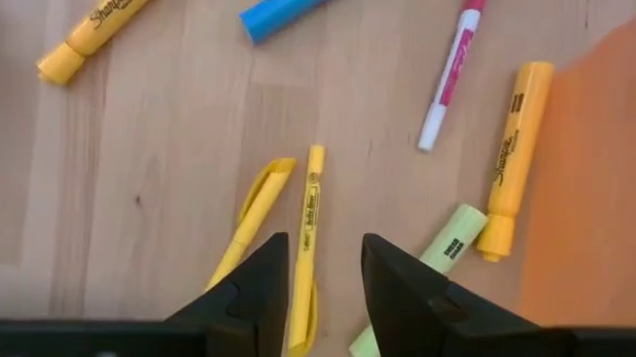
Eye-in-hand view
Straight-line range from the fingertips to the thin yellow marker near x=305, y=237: 118 mm.
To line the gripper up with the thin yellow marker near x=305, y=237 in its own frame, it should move 5 mm left and 48 mm down.
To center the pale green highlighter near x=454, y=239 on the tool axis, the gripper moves 85 mm right and 43 mm down.
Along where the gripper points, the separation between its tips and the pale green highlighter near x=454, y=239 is 96 mm.
